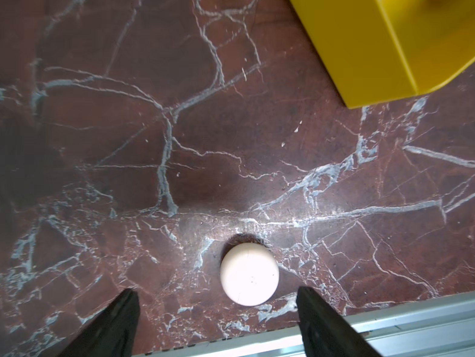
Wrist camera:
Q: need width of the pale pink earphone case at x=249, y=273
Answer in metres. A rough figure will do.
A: 0.05
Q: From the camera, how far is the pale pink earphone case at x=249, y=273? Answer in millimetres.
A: 163
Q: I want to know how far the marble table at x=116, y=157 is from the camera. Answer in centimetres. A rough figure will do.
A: 17
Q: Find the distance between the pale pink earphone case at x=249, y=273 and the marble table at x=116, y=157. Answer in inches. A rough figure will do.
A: 6
